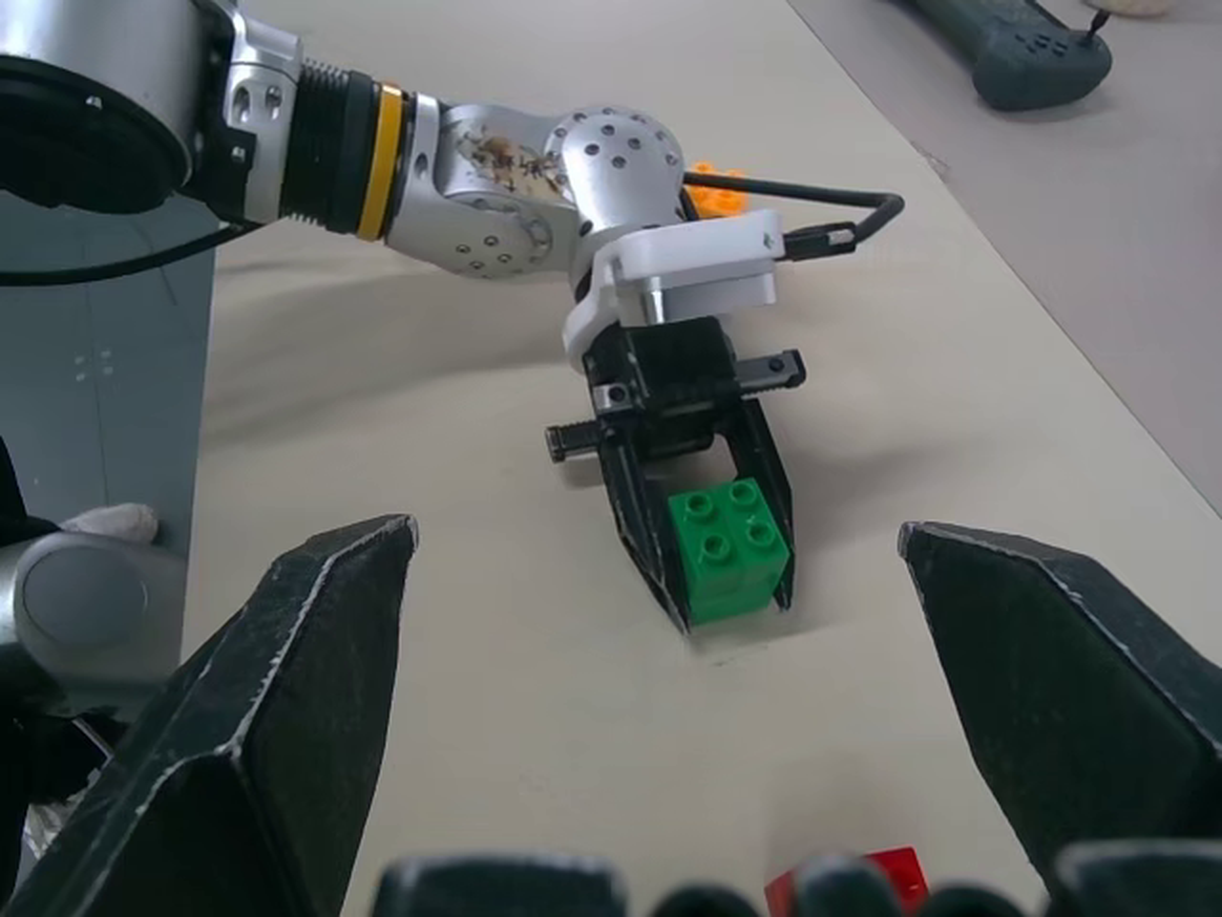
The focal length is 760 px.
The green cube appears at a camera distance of 0.23 m.
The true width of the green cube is 0.03 m.
